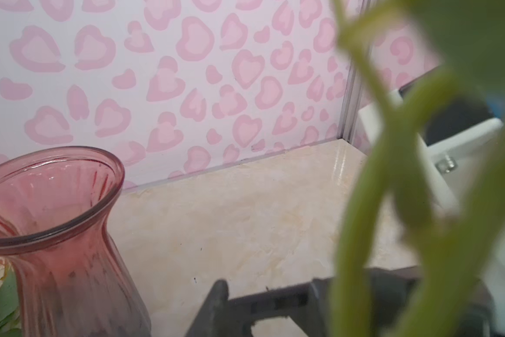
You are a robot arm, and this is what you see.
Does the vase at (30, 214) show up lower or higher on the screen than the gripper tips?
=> Higher
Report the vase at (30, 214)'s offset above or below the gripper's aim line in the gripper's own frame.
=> 6.4 centimeters down
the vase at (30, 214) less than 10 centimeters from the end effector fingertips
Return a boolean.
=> False
